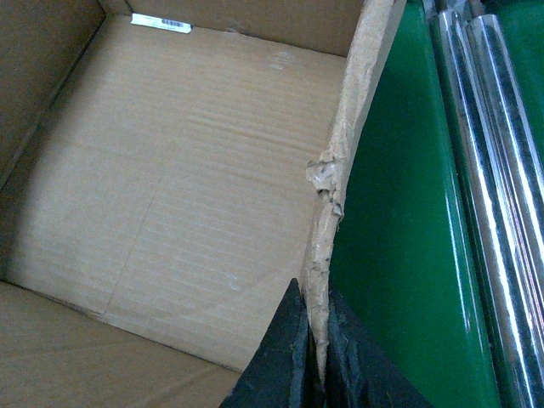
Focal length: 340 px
| distance camera to the point at (321,66) | 34 cm |
| the steel rails at (489,170) depth (from camera) | 32 cm |
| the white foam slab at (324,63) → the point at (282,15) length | No white foam slab in this image |
| the point at (167,93) camera distance | 33 cm |
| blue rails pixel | No blue rails in view |
